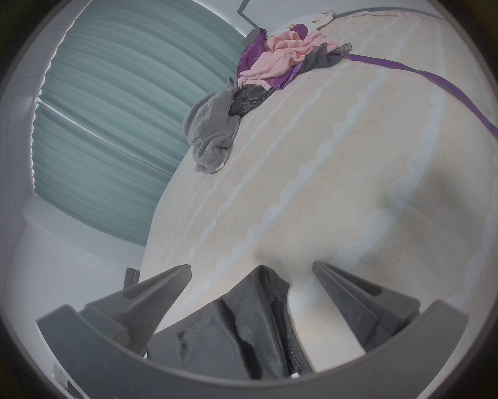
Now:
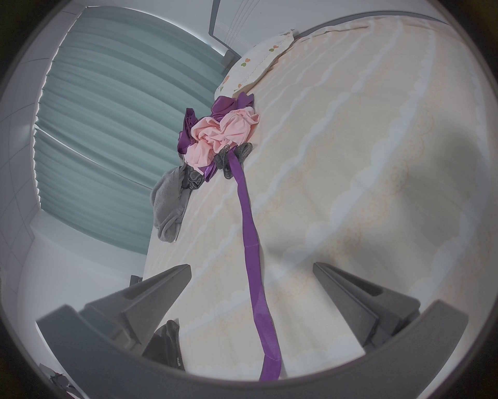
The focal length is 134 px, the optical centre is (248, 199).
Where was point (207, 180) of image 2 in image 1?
[281, 88]
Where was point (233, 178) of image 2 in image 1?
[339, 63]
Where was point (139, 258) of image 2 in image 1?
[136, 249]
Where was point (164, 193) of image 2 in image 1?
[213, 106]
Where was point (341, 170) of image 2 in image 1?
out of view
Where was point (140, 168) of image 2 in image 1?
[146, 145]
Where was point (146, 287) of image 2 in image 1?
on the gripper
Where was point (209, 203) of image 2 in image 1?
[305, 87]
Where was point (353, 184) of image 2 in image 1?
out of view
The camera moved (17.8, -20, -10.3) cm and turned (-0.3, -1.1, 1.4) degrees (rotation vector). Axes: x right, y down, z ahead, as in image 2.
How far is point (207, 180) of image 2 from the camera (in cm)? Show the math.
Match in image 1: (281, 88)
Lens distortion: too large to triangulate
Depth by eye ≈ 33.7 cm
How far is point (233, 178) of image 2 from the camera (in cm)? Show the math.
Match in image 1: (339, 63)
Lens distortion: too large to triangulate
Depth by eye ≈ 23.5 cm
